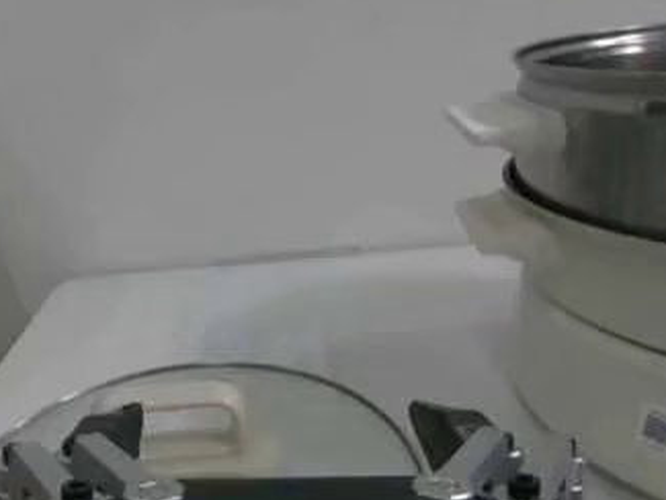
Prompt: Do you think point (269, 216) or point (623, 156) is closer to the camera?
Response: Point (623, 156) is nearer.

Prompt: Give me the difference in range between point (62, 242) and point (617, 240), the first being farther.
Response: By about 372 mm.

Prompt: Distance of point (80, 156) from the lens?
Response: Roughly 674 mm.

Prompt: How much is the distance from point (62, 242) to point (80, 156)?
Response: Straight line: 99 mm.

